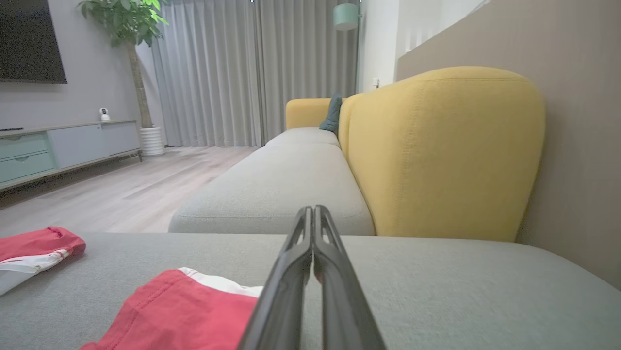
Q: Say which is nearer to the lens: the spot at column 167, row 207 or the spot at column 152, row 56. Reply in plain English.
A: Weighing the spot at column 167, row 207 against the spot at column 152, row 56 for camera distance, the nearer is the spot at column 167, row 207.
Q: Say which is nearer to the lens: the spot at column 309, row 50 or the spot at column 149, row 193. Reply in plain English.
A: Weighing the spot at column 309, row 50 against the spot at column 149, row 193 for camera distance, the nearer is the spot at column 149, row 193.
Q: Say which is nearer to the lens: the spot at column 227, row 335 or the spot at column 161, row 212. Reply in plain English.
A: Weighing the spot at column 227, row 335 against the spot at column 161, row 212 for camera distance, the nearer is the spot at column 227, row 335.
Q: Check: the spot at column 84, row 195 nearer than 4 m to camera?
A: yes
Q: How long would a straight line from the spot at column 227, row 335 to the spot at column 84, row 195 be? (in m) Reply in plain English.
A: The distance separating the spot at column 227, row 335 and the spot at column 84, row 195 is roughly 2.25 m.
